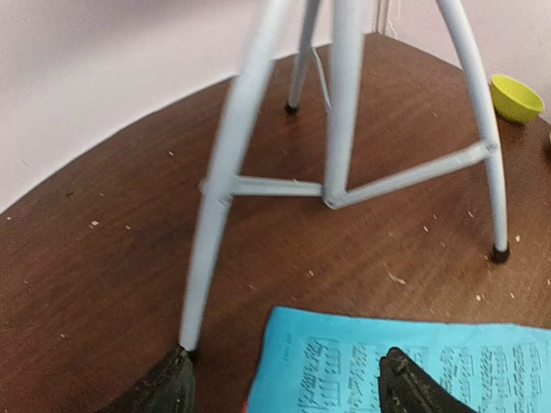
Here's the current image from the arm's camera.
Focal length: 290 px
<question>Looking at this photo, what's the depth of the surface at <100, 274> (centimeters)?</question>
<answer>26.5 centimeters</answer>
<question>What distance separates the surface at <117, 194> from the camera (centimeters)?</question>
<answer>33.5 centimeters</answer>
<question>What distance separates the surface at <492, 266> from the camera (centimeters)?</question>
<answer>24.3 centimeters</answer>
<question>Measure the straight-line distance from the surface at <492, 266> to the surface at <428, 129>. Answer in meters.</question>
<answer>0.221 meters</answer>
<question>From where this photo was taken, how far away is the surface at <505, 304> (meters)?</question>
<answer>0.218 meters</answer>
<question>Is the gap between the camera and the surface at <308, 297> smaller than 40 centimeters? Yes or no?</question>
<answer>yes</answer>
